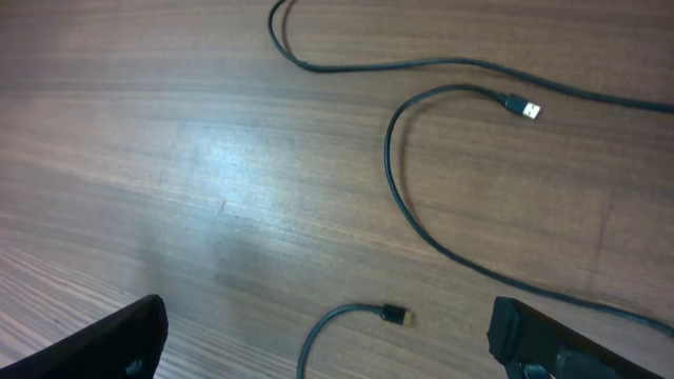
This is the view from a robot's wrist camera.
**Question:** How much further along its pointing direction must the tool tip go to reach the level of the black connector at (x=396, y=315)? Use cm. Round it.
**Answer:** I'd say 17 cm.

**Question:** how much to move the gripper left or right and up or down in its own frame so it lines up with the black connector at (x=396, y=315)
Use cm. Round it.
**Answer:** Go 6 cm right and 17 cm down.

